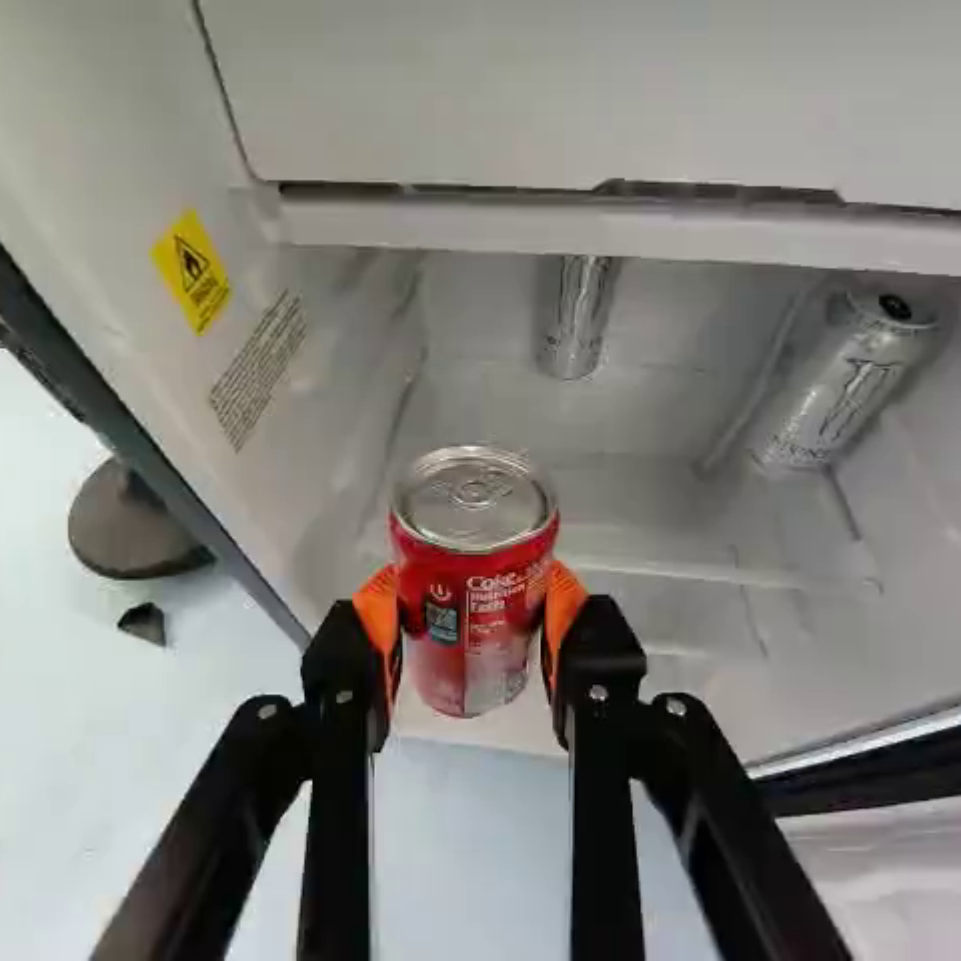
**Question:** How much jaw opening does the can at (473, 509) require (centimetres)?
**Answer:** My estimate is 4.8 cm.

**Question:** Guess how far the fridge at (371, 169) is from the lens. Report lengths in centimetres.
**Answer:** 16.8 cm.

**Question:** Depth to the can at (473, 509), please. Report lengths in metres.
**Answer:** Maybe 0.150 m.

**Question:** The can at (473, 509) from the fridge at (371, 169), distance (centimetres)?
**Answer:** Straight line: 12.6 cm.

